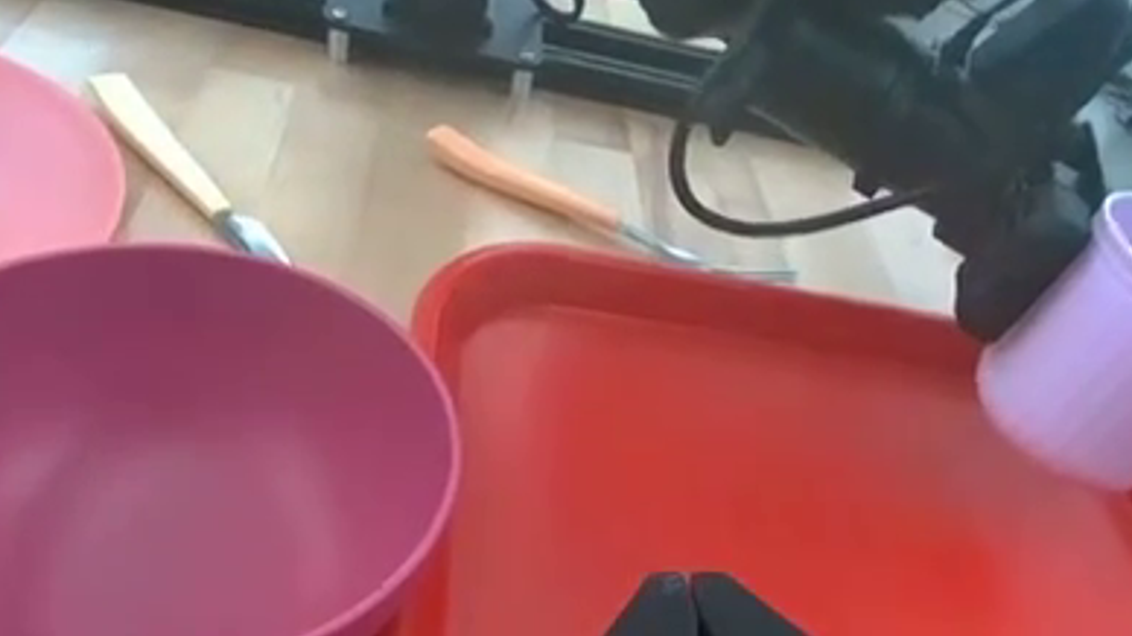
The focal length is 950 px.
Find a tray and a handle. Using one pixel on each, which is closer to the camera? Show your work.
Tray: pixel (722, 424), depth: about 40.9 cm
Handle: pixel (462, 156), depth: about 48.8 cm
Depths: 40.9 < 48.8
Closer to the camera: tray
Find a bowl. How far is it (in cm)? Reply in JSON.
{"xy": [121, 471], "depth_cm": 28.9}
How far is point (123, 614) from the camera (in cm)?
26.6
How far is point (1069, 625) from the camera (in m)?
0.378
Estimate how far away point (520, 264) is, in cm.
42.0
